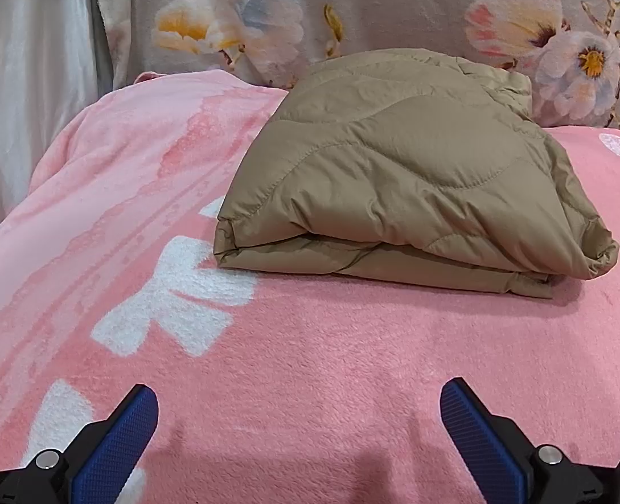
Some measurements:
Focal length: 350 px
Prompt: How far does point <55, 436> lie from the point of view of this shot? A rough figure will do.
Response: 5 inches.

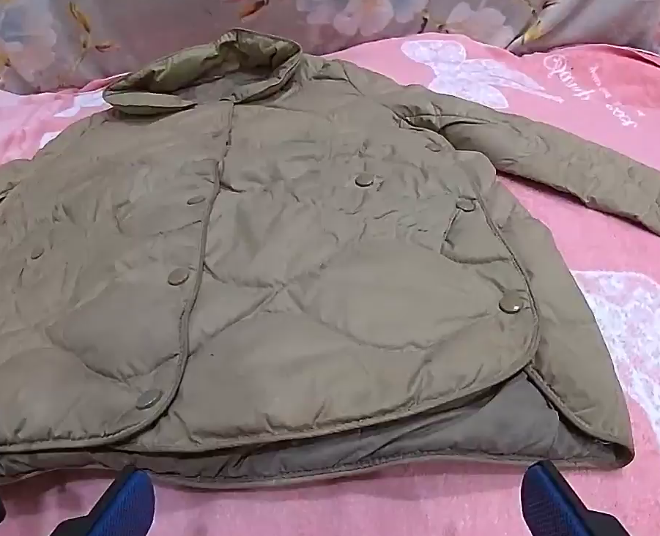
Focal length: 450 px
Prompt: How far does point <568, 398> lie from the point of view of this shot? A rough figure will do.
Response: 7 inches.

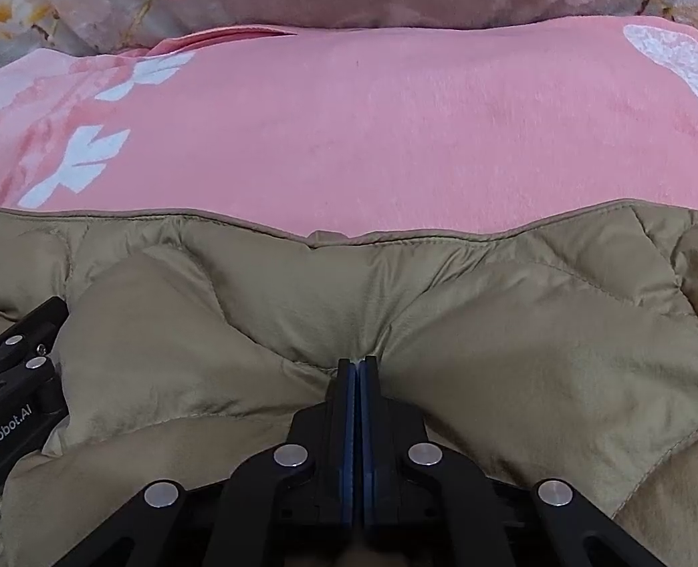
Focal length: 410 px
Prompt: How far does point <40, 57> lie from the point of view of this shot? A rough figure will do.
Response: 16 inches.

